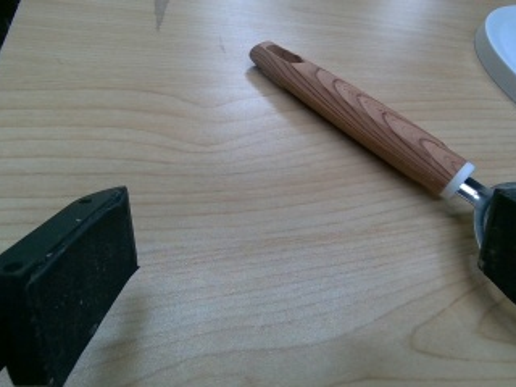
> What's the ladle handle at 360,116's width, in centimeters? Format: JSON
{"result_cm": 2.0}
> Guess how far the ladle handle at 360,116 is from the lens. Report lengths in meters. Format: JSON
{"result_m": 0.157}
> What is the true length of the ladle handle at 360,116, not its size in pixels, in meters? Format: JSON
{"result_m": 0.118}
